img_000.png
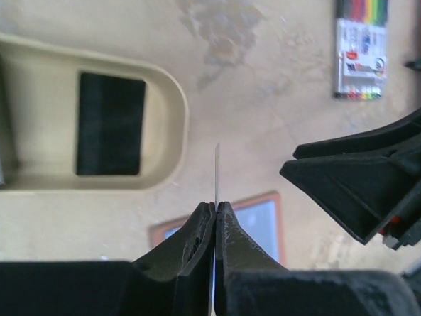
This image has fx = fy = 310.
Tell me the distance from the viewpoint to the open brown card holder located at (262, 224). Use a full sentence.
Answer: The range from the camera to the open brown card holder located at (262, 224) is 35.8cm.
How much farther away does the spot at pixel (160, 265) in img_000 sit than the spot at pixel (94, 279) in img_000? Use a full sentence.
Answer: Along the optical axis, the spot at pixel (160, 265) in img_000 is offset behind the spot at pixel (94, 279) in img_000 by 4.0cm.
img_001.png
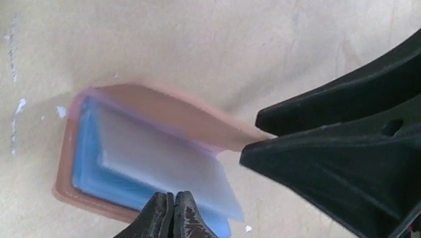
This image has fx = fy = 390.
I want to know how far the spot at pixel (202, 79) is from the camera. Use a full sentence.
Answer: The spot at pixel (202, 79) has a depth from the camera of 26.7cm.
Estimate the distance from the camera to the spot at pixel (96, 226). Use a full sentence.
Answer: The estimated depth of the spot at pixel (96, 226) from the camera is 23.5cm.
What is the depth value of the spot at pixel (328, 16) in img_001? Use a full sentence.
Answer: The spot at pixel (328, 16) in img_001 sits 32.6cm from the camera.
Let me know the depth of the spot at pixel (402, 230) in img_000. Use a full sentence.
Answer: The range from the camera to the spot at pixel (402, 230) in img_000 is 19.1cm.
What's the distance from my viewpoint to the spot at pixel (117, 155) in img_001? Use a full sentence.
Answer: The estimated depth of the spot at pixel (117, 155) in img_001 from the camera is 18.2cm.
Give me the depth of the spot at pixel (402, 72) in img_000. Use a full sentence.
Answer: The spot at pixel (402, 72) in img_000 sits 46.1cm from the camera.
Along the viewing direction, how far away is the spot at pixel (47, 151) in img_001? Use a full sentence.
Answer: Along the camera's viewing axis, the spot at pixel (47, 151) in img_001 is 21.6cm out.
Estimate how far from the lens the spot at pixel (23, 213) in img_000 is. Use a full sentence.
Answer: The camera depth at the spot at pixel (23, 213) in img_000 is 25.0cm.
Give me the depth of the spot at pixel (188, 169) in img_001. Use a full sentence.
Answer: Measured from the camera, the spot at pixel (188, 169) in img_001 is 22.6cm away.
